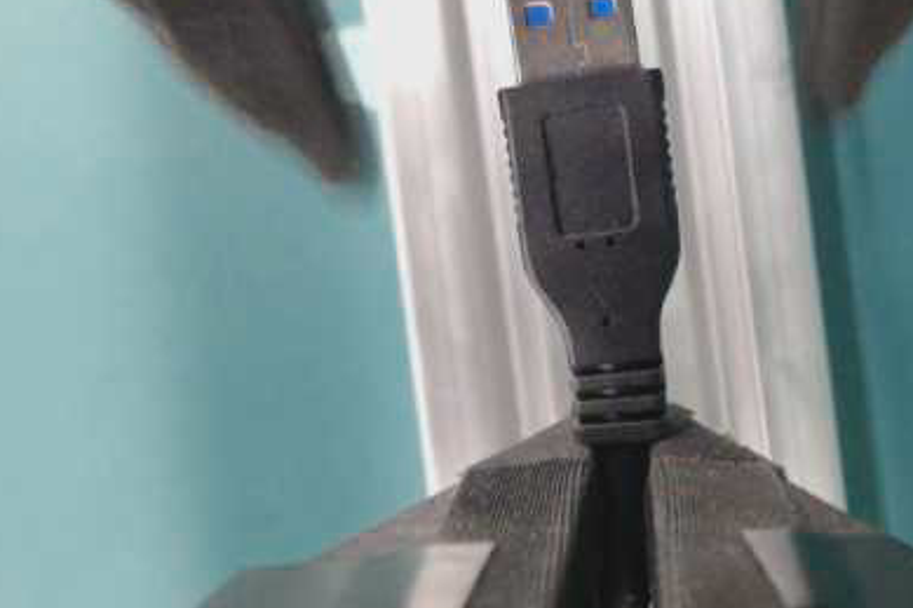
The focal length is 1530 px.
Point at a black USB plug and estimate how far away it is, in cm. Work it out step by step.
Pixel: (583, 111)
Edges: (517, 205), (671, 183)
Span in pixels = √((671 − 517)² + (205 − 183)²) = 156 px
Actual span ≈ 1.4 cm
Depth = focal length × actual span / span in pixels = 1530 × 1.4 / 156 = 13.7 cm
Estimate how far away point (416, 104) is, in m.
0.221
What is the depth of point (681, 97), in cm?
22.2
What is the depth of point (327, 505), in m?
0.246
